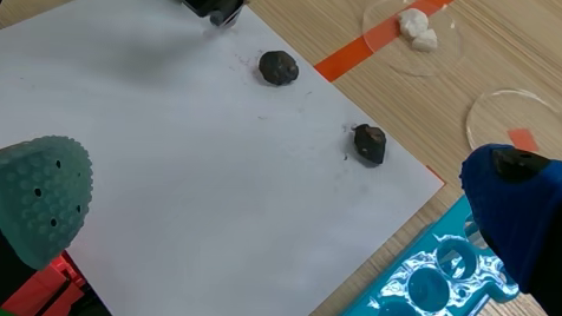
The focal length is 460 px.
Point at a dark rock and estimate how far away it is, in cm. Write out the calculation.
Pixel: (279, 67)
Endpoints: (259, 68), (298, 68)
Apparent span = 298 - 259 = 39 px
True span ≈ 2.9 cm
Distance from the camera = focal length × true span / apparent span = 460 × 2.9 / 39 = 34.2 cm
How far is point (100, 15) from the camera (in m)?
0.357
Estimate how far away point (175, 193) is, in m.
0.295
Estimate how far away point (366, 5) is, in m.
0.411
